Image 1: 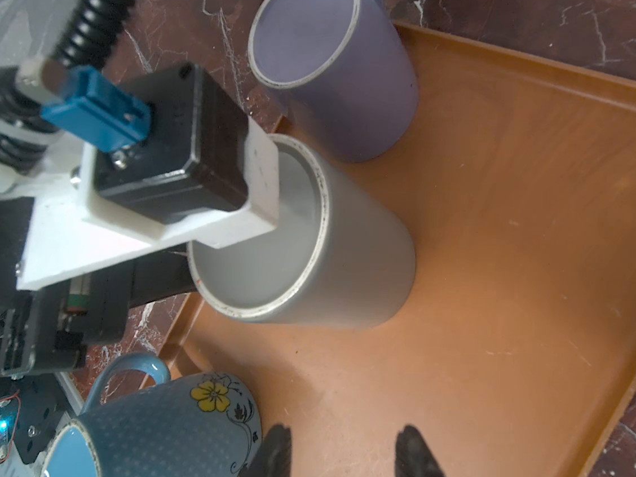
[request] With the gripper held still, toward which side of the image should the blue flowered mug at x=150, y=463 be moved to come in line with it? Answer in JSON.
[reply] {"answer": "right"}
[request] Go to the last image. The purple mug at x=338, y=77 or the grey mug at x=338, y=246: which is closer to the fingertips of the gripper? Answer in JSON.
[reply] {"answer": "grey mug"}
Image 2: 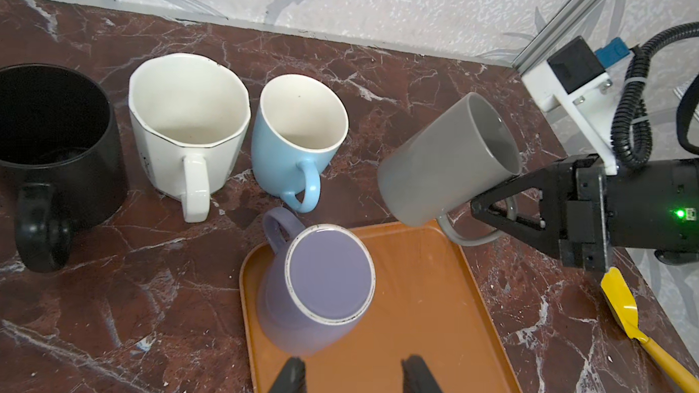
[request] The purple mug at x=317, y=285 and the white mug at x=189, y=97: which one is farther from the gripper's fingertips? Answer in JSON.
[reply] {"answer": "white mug"}
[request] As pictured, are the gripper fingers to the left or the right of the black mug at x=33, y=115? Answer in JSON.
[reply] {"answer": "right"}
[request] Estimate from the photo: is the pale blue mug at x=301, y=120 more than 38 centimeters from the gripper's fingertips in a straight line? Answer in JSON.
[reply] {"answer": false}
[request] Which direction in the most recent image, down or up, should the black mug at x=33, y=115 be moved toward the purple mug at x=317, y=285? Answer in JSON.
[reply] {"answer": "down"}
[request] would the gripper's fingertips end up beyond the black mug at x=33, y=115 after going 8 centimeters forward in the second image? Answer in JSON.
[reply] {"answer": false}
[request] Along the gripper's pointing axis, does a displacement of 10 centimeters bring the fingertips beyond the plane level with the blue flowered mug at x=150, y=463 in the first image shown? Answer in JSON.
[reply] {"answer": true}
